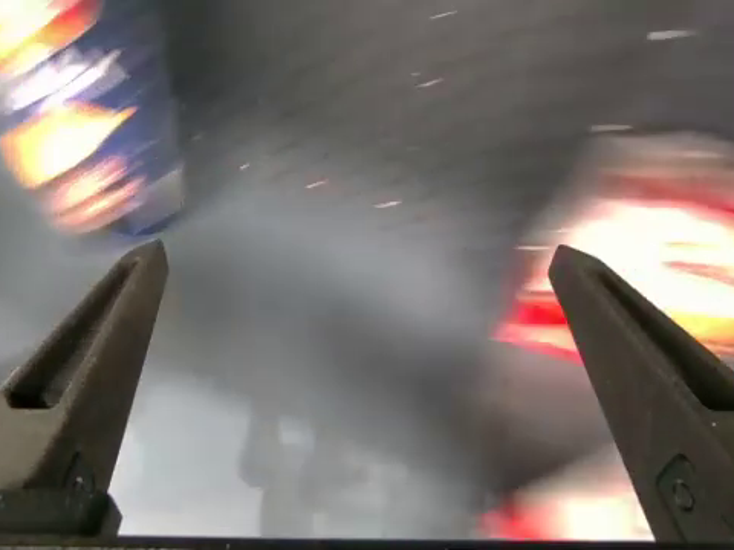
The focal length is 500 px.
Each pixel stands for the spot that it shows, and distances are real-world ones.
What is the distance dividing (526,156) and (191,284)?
232 mm

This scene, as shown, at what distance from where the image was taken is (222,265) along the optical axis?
0.355m

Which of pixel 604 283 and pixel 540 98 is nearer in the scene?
pixel 604 283

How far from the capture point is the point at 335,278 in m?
0.365

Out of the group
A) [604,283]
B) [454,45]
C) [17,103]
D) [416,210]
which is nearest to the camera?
[604,283]

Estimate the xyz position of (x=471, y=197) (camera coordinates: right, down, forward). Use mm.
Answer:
(67, -50, 330)

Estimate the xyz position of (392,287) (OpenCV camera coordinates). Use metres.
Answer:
(0.017, 0.010, 0.361)

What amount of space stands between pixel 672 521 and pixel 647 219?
216 millimetres

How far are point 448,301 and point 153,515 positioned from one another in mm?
226

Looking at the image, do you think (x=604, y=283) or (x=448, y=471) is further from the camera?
(x=448, y=471)

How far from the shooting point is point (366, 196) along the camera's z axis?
0.351m

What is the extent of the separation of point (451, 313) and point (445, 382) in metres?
0.050

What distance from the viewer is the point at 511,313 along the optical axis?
0.354 m

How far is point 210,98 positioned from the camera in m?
0.334

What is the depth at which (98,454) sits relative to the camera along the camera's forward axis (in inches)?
3.25

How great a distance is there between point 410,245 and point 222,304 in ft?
0.452

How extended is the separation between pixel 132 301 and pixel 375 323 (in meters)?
0.260

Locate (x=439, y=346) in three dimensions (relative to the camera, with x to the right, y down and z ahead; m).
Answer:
(0.049, 0.049, 0.349)

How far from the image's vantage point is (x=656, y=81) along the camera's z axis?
0.258m

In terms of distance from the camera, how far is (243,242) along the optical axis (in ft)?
1.207

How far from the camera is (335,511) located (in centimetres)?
27.1

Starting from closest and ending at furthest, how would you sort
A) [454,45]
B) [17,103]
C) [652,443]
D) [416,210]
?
[652,443] < [17,103] < [454,45] < [416,210]

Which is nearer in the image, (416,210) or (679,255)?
(679,255)
